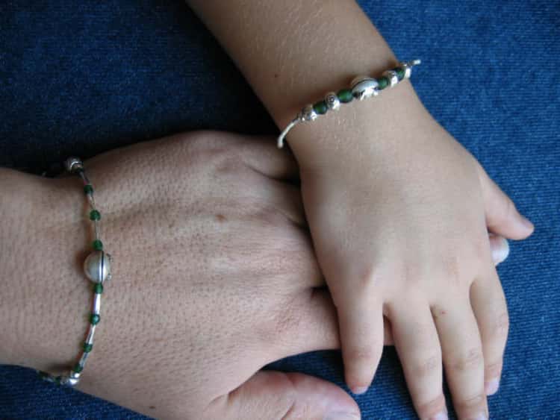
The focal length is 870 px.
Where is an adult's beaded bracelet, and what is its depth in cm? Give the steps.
Position in the image: (94, 274)
Opposite edges: (76, 383), (83, 164)
Span in pixels = sqrt((83 - 76)**2 + (383 - 164)**2) = 219 px
Actual span ~ 6.2 cm
Distance from the camera = focal length * actual span / span in pixels = 870 * 6.2 / 219 = 24.6 cm
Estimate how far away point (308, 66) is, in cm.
25.8
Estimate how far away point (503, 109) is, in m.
0.29
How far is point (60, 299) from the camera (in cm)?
24.6
